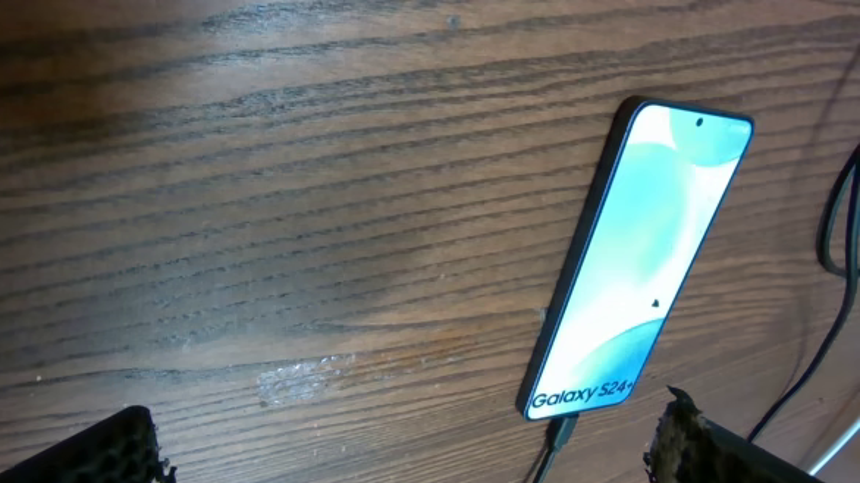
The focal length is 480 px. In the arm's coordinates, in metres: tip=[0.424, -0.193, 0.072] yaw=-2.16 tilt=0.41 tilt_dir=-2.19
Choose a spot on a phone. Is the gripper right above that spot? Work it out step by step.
Phone: pixel (675, 144)
Spot straight below the gripper: (297, 270)
Offset right in the picture ≈ 0.154 m
Offset up in the picture ≈ 0.032 m
Picture right, in the arm's axes = (cos(yaw), sin(yaw)) = (cos(-2.16), sin(-2.16)) = (-0.556, -0.831)
Picture up, in the arm's axes = (-sin(yaw), cos(yaw)) = (0.831, -0.556)
Move = offset right * picture right + offset up * picture up = 0.154 * (-0.556, -0.831) + 0.032 * (0.831, -0.556) = (-0.059, -0.146) m
New position = tip + move = (0.424, -0.193) + (-0.059, -0.146) = (0.365, -0.339) m
Length of the move = sqrt((-0.059)^2 + (-0.146)^2) = 0.157 m
Lined up (within 0.02 m)? 0.157 >= 0.02, so no
